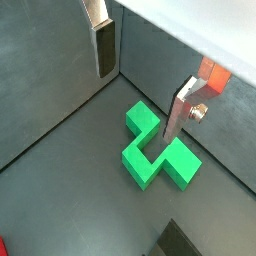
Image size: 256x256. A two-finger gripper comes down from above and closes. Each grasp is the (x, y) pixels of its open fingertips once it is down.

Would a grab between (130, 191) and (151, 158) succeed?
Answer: Yes

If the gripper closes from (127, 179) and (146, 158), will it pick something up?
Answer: Yes

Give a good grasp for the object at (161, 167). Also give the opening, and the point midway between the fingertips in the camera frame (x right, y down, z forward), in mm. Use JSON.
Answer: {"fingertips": [[126, 146], [155, 188]], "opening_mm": 87, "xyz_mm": [29, 54, 307]}

